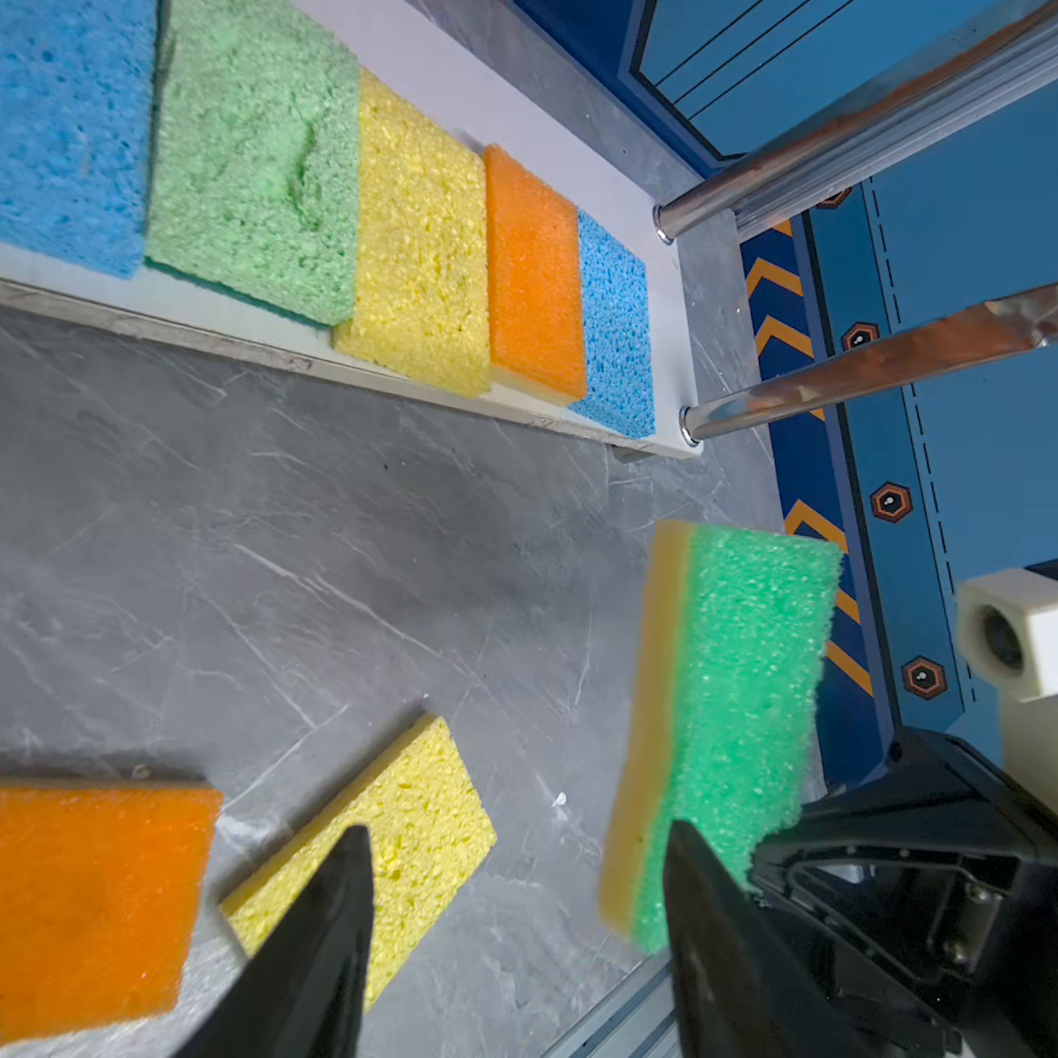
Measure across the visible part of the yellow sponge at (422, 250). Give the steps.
Physical span ~ 12.1 cm
Edge pixels: (409, 375), (436, 126)
Span in pixels = sqrt((436 - 409)**2 + (375 - 126)**2) = 250 px
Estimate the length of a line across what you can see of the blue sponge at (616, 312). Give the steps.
Physical span ~ 12.2 cm
Edge pixels: (611, 427), (620, 243)
Span in pixels = sqrt((620 - 611)**2 + (427 - 243)**2) = 184 px
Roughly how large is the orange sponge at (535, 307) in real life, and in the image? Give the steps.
Physical span ~ 11.9 cm
Edge pixels: (527, 171), (541, 398)
Span in pixels = sqrt((541 - 527)**2 + (398 - 171)**2) = 227 px
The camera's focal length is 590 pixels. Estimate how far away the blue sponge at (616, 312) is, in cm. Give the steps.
Depth = focal length * physical span / span in pixels = 590 * 12.2 / 184 = 39.1 cm
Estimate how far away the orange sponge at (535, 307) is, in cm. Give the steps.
Depth = focal length * physical span / span in pixels = 590 * 11.9 / 227 = 30.9 cm
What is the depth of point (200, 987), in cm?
23.2
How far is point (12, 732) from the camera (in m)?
0.206
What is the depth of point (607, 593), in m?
0.461
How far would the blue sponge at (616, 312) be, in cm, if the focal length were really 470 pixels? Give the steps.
Depth = focal length * physical span / span in pixels = 470 * 12.2 / 184 = 31.2 cm
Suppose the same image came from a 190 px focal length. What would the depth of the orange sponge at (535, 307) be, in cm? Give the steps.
Depth = focal length * physical span / span in pixels = 190 * 11.9 / 227 = 10.0 cm
